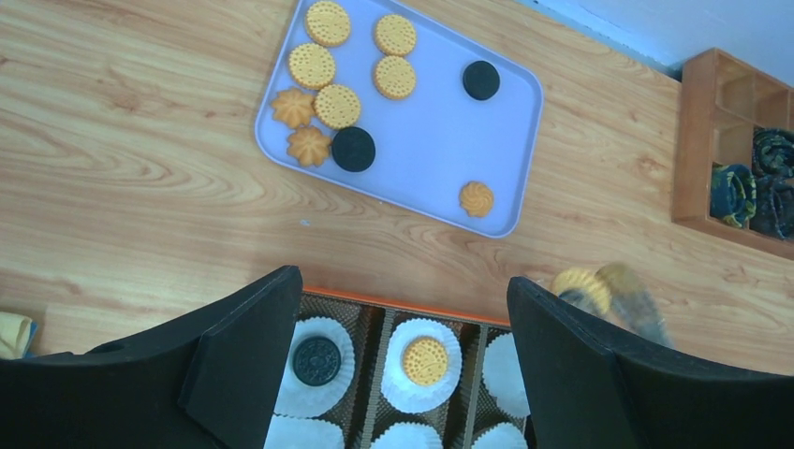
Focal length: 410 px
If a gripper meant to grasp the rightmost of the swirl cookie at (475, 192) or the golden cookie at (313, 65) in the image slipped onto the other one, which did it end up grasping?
the golden cookie
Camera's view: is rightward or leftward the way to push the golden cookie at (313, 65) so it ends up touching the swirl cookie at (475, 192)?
rightward
